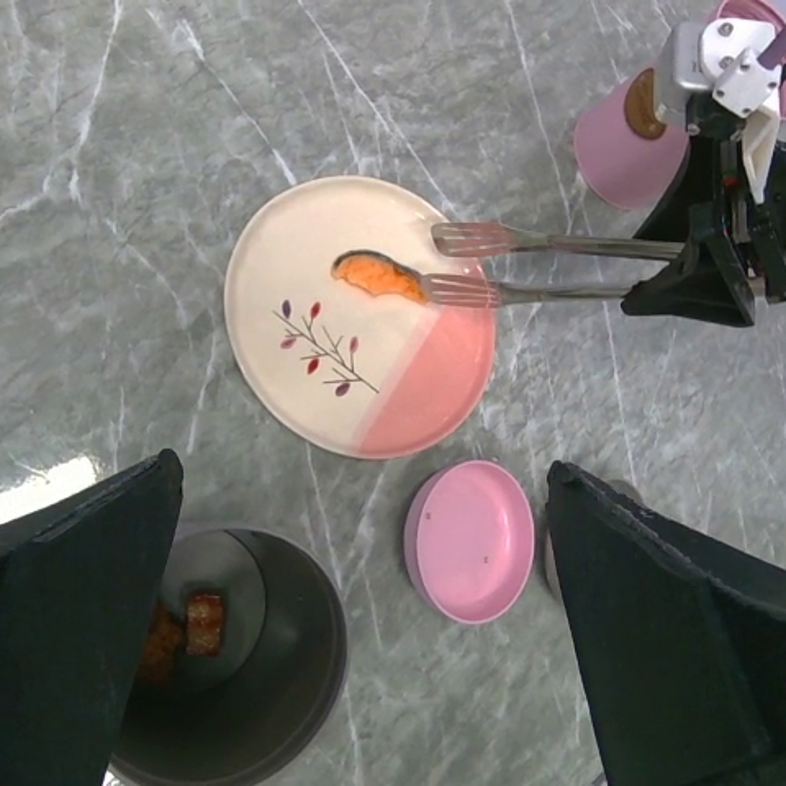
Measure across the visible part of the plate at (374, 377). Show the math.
Physical size ≈ 20.8 cm
Edge pixels: (359, 177), (359, 457)
Size in pixels = 457 - 177 = 280 px
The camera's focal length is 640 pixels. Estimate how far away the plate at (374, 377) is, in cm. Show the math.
Distance = focal length × physical size / size in pixels = 640 × 20.8 / 280 = 47.5 cm
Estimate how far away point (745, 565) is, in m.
0.086
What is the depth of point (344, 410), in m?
0.449
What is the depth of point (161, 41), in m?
0.446
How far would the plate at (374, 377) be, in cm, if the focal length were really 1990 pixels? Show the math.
Distance = focal length × physical size / size in pixels = 1990 × 20.8 / 280 = 147.8 cm
